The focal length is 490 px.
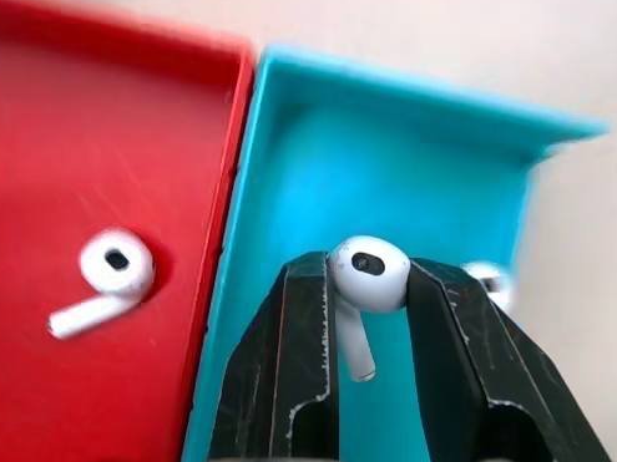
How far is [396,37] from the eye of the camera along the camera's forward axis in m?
0.123

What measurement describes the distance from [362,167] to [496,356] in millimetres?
65

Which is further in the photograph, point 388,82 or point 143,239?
point 143,239

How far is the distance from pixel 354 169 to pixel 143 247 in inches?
2.10

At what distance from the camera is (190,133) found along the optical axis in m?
0.121

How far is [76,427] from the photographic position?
122mm

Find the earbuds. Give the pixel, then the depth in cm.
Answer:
(365, 268), 9.2 cm

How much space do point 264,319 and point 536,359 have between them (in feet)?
0.126

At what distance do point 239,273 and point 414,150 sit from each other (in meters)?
0.051

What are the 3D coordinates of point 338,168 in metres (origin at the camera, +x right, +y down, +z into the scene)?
(0.007, -0.015, 0.120)

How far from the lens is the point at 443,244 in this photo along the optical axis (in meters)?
0.120

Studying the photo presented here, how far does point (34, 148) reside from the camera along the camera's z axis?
11.9 cm

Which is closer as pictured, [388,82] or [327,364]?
[327,364]

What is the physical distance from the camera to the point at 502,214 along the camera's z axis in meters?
0.120

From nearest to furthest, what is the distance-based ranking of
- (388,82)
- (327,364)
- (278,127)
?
(327,364), (388,82), (278,127)

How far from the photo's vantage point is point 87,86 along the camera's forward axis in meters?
0.120

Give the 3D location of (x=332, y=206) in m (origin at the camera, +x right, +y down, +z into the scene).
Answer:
(0.006, -0.006, 0.120)

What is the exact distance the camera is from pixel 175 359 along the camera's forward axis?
122 millimetres
